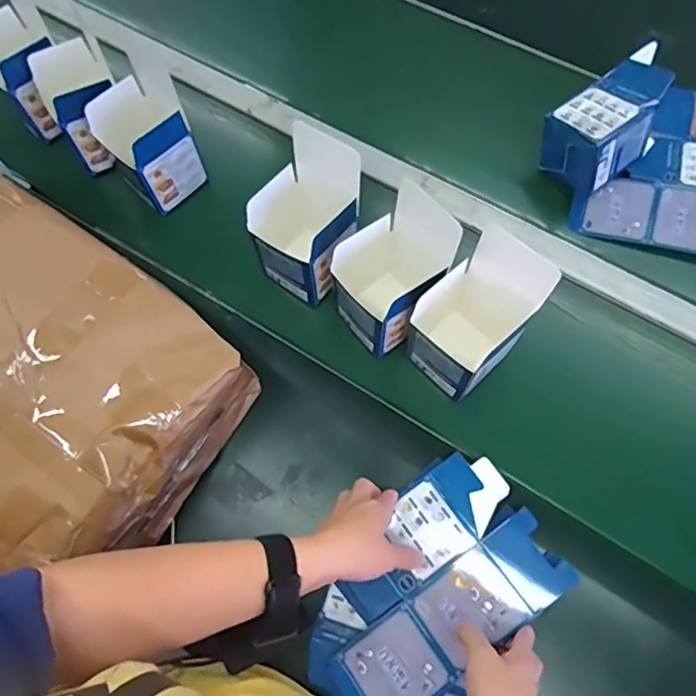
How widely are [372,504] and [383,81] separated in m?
0.952

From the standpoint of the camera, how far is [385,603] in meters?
0.524

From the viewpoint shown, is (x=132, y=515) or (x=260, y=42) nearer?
(x=132, y=515)

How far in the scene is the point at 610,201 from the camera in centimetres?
66.8

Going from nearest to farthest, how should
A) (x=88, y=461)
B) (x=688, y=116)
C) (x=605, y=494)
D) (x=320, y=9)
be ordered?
(x=88, y=461), (x=605, y=494), (x=688, y=116), (x=320, y=9)

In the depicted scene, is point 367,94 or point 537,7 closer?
point 537,7

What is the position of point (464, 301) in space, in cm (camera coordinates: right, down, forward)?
(13.4, -5.3, 63.7)

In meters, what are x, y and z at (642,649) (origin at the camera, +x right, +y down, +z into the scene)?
(0.273, 0.280, 0.517)

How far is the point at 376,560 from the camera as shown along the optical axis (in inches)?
17.87

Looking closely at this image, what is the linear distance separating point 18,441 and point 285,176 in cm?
36.6

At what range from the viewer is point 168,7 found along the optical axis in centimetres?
108.8

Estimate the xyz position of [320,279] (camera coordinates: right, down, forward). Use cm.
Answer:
(-3.1, -7.7, 62.3)

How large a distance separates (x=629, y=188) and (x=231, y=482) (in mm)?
577

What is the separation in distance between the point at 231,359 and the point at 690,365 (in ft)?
1.612

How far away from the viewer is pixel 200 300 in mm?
661

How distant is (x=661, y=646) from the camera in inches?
20.16

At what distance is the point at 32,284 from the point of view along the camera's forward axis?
0.560m

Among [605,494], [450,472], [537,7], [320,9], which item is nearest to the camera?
[450,472]

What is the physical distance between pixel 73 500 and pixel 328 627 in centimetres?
26.1

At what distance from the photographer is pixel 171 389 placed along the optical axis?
0.521 metres

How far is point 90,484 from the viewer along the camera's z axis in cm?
48.8

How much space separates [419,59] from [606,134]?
21.33 inches

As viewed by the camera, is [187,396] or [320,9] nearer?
[187,396]
